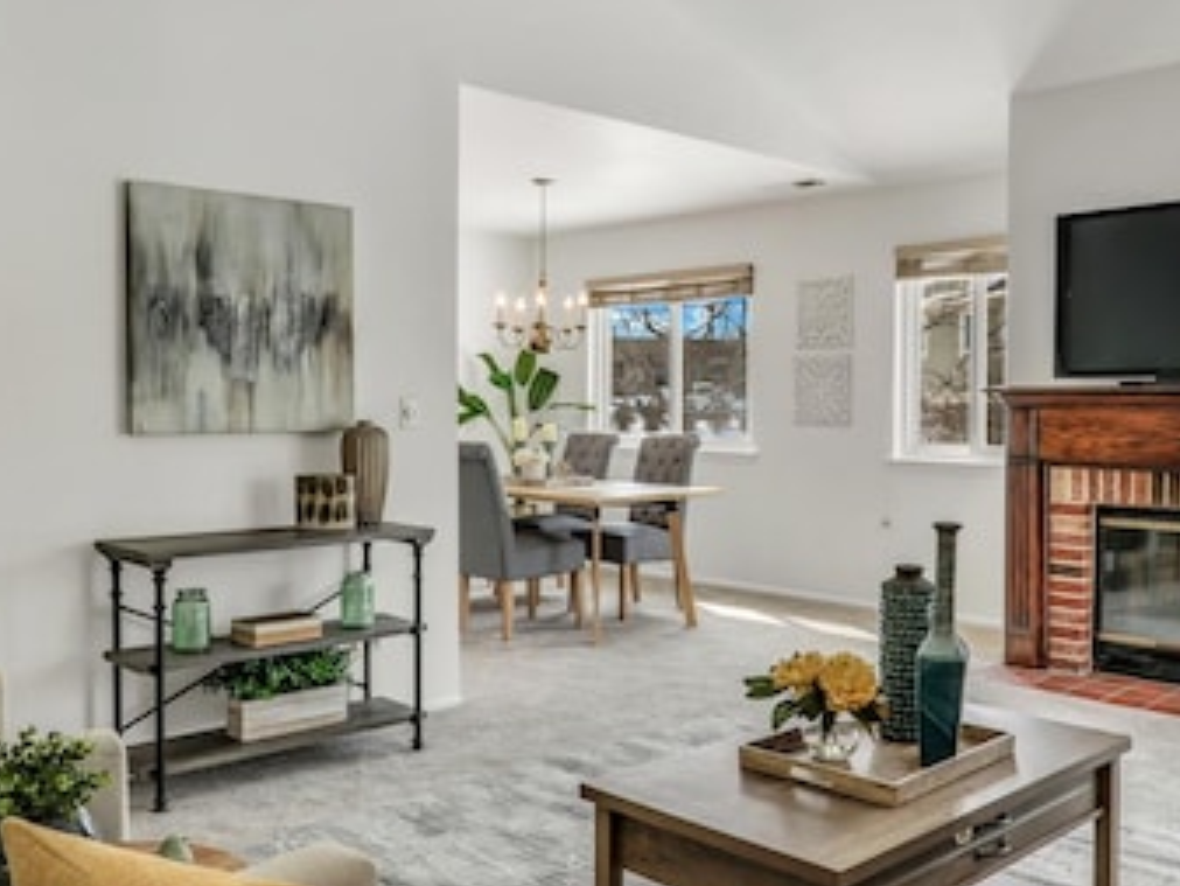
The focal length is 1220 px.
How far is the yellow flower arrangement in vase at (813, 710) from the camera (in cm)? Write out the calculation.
Opposite edges: (744, 695), (882, 695)
Actual size ≈ 26.0 cm
Size in the image = 882 - 744 = 138 px
Depth = focal length * actual size / size in the image = 1220 * 26.0 / 138 = 229.9 cm
